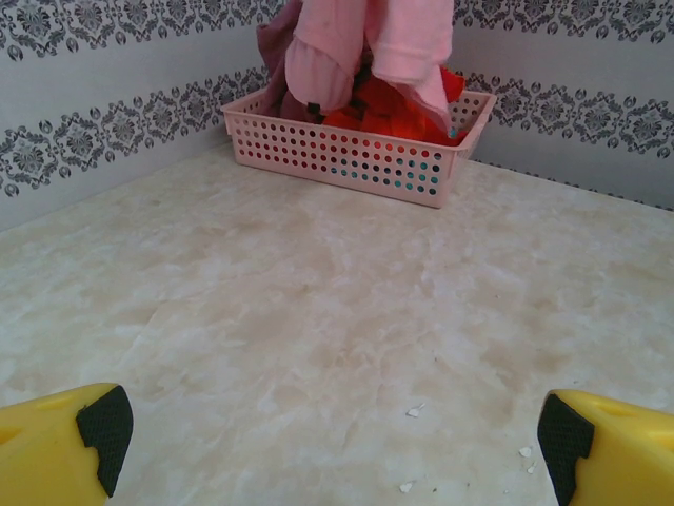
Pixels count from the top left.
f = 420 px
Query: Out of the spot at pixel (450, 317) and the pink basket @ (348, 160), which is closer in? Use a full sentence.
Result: Looking at the spot at pixel (450, 317) and the pink basket @ (348, 160), the camera sits closer to the spot at pixel (450, 317).
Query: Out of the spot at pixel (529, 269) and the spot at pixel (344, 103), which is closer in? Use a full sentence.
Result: Looking at the spot at pixel (529, 269) and the spot at pixel (344, 103), the camera sits closer to the spot at pixel (529, 269).
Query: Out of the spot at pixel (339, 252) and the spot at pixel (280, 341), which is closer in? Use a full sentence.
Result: Looking at the spot at pixel (339, 252) and the spot at pixel (280, 341), the camera sits closer to the spot at pixel (280, 341).
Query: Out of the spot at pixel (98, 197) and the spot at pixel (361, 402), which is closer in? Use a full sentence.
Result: Looking at the spot at pixel (98, 197) and the spot at pixel (361, 402), the camera sits closer to the spot at pixel (361, 402).
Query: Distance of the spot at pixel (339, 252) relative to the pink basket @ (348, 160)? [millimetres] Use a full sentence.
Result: The real-world distance between the pink basket @ (348, 160) and the spot at pixel (339, 252) is approximately 147 mm.
